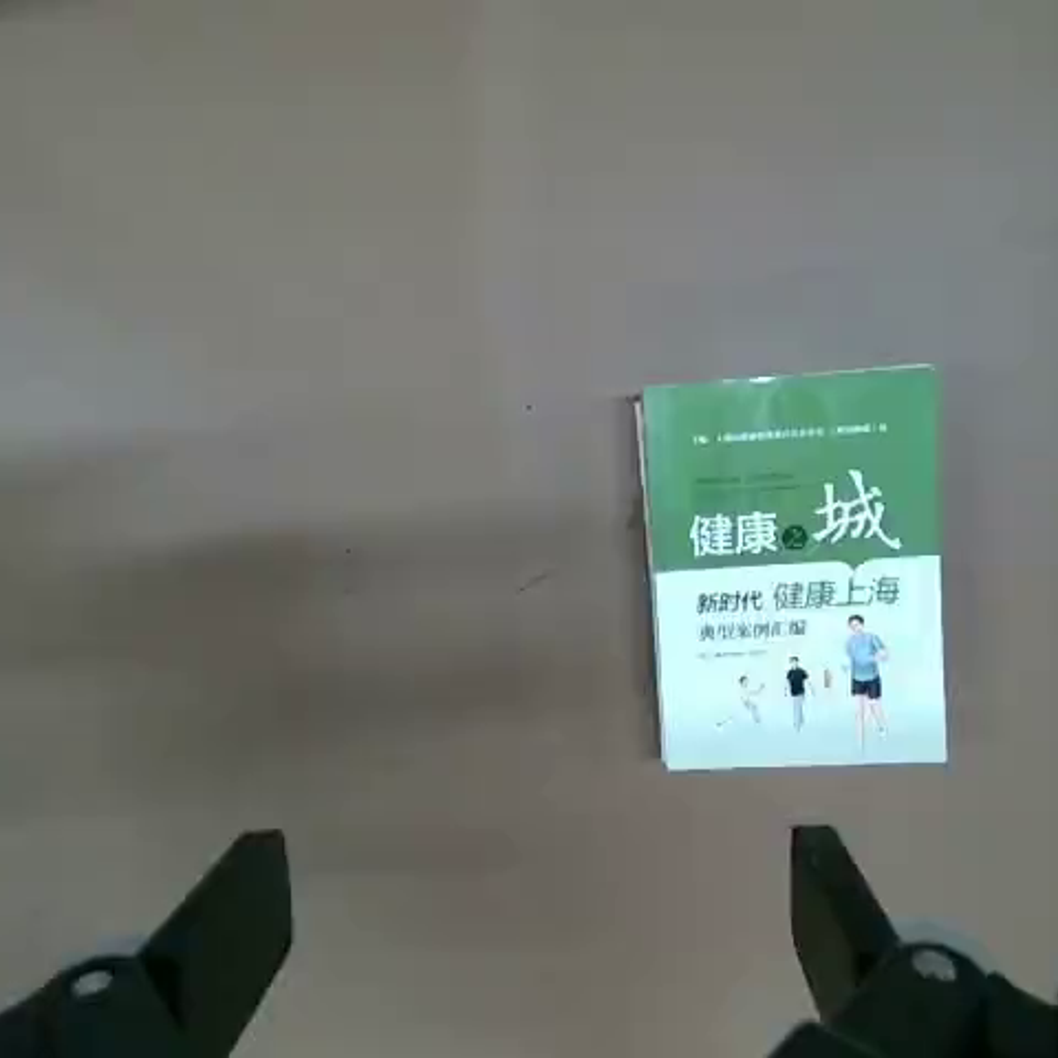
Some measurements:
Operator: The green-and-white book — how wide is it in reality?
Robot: 0.175m
